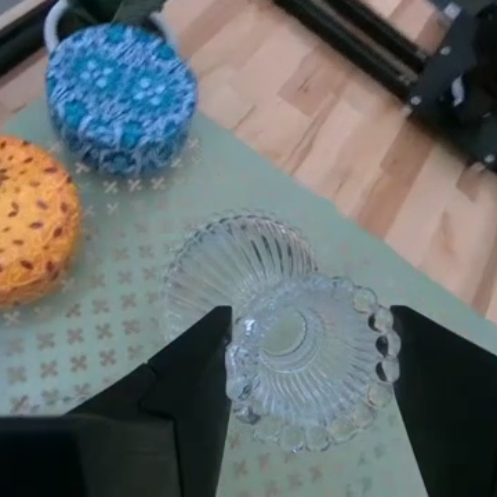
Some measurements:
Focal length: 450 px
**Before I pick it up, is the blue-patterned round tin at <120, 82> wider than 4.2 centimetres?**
Yes.

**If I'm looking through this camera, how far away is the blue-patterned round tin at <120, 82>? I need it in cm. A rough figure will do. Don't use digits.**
Nineteen centimetres.

